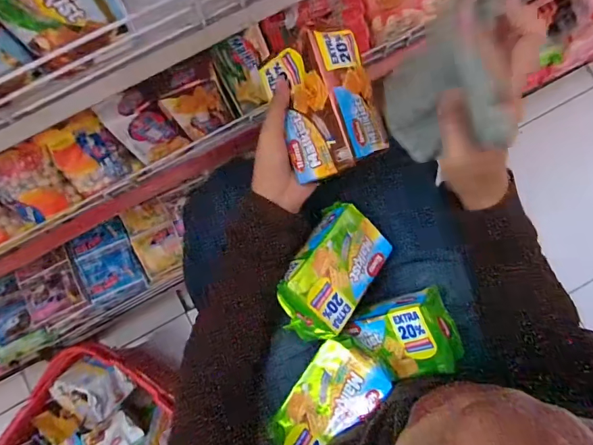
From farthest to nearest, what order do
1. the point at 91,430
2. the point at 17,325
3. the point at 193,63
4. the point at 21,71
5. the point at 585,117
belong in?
the point at 585,117 > the point at 17,325 > the point at 91,430 > the point at 193,63 > the point at 21,71

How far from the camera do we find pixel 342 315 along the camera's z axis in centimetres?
41.9

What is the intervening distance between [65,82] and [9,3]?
85mm

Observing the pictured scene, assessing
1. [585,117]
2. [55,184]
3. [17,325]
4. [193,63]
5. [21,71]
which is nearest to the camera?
[21,71]

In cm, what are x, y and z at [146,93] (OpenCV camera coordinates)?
(-17.7, -15.3, 47.7)

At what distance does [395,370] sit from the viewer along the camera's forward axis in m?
0.441

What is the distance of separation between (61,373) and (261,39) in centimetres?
68.5

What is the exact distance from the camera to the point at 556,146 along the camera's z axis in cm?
122.4

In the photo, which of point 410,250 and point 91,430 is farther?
point 91,430

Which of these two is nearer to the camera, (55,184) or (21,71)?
(21,71)

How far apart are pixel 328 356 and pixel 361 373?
36 millimetres

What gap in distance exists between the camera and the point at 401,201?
478mm

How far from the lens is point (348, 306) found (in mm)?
422

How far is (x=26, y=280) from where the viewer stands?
75.1cm

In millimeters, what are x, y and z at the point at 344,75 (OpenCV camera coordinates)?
(42, -128, 349)

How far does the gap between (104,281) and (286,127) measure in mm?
558

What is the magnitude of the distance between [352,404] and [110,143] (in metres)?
0.433

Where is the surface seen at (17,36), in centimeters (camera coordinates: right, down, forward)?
(-21.0, -14.0, 30.4)

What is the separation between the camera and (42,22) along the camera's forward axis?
0.988 feet

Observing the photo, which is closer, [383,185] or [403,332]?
[403,332]

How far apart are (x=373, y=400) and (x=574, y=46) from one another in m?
0.808

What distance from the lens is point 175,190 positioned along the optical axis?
0.769 meters

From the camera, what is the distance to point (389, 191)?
486mm
